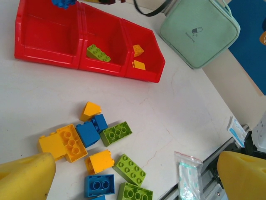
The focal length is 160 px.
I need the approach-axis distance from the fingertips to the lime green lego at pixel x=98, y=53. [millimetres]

373 millimetres

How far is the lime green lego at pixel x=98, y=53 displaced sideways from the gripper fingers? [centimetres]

left 9.6 centimetres

